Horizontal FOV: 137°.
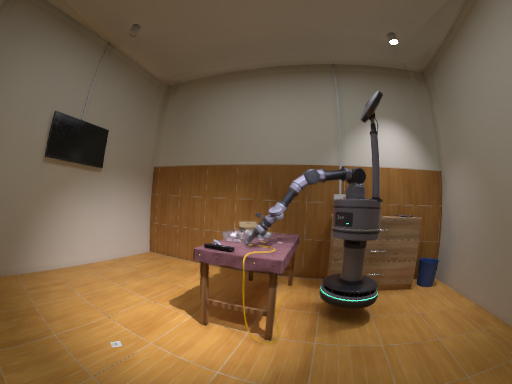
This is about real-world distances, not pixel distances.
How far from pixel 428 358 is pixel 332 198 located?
5.802ft

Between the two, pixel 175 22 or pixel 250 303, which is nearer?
pixel 250 303

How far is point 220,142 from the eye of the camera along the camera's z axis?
8.553ft

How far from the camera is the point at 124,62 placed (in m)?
2.05

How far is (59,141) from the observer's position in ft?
4.57

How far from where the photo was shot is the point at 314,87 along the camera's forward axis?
7.633 ft

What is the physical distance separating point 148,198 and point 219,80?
1.95 metres

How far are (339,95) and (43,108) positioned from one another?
3.17 m

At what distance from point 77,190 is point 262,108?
232.4 cm

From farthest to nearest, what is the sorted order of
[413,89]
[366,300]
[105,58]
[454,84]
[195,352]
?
[413,89], [105,58], [454,84], [366,300], [195,352]

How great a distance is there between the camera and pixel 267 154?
7.959 ft

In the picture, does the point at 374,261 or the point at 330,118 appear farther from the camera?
the point at 330,118

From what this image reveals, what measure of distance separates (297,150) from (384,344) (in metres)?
2.01

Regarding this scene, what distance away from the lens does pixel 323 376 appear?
2.252ft

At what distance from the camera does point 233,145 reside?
2.55 meters

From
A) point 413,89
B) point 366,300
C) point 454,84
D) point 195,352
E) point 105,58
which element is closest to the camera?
point 195,352

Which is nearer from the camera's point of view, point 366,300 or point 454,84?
point 366,300

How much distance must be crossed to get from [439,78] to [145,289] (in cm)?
372.5

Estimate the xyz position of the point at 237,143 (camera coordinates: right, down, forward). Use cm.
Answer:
(-22.4, -58.6, 254.1)

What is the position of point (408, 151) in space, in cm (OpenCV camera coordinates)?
(172.4, -45.8, 196.9)

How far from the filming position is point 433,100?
1.82m

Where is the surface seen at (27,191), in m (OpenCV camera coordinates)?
(-2.023, -0.004, 1.119)

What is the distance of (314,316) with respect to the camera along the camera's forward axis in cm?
131.1
